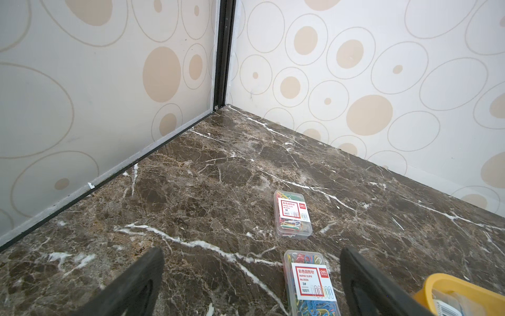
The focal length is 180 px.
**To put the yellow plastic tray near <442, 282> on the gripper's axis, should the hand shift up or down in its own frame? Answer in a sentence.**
To aim directly at the yellow plastic tray near <442, 282>, the end effector must shift, in its own frame, down.

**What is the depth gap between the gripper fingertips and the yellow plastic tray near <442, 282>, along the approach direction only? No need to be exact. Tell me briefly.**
Looks like 6 centimeters.

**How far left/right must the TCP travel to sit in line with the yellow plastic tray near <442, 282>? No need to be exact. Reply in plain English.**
Roughly 22 centimeters to the right for the yellow plastic tray near <442, 282>.

